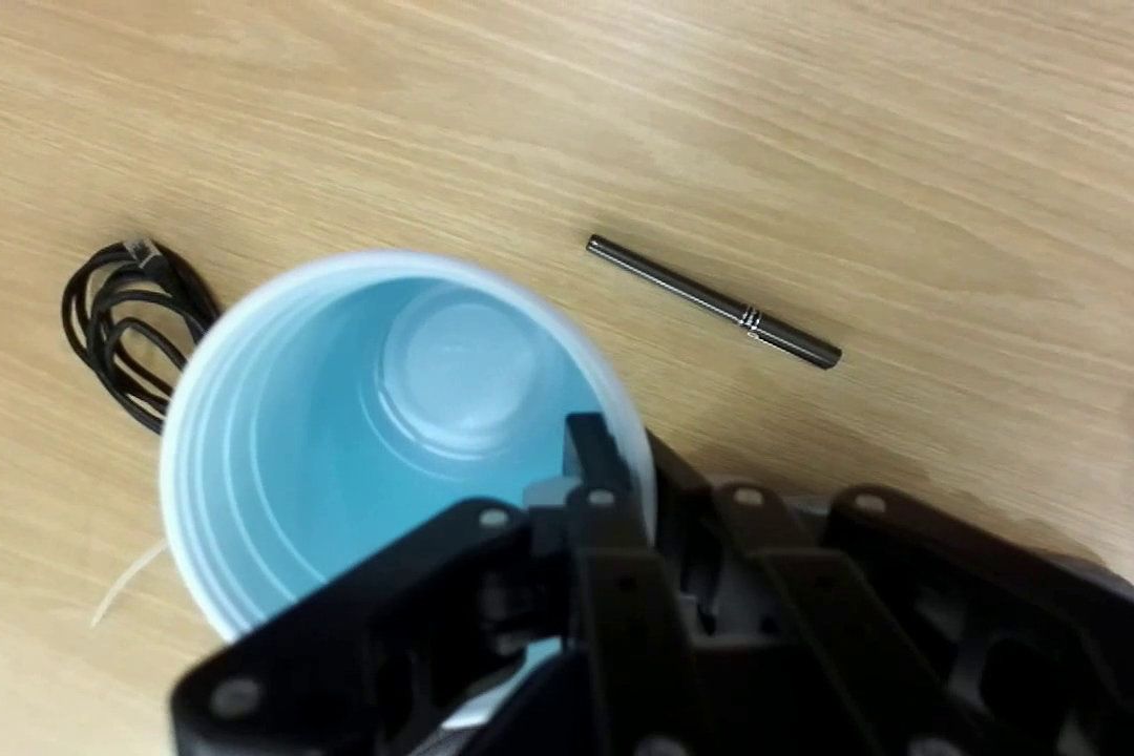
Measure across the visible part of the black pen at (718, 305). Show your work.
Actual size ≈ 13.6 cm
Edges: (588, 242), (837, 363)
Apparent size = sqrt((837 - 588)^2 + (363 - 242)^2) = 277 px
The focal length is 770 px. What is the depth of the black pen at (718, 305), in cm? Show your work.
Distance = focal length * actual size / apparent size = 770 * 13.6 / 277 = 37.8 cm
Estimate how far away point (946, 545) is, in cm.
11.3
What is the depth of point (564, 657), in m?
0.094
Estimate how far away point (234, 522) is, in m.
0.184
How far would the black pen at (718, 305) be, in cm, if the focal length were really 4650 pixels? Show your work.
Distance = focal length * actual size / apparent size = 4650 * 13.6 / 277 = 228.3 cm
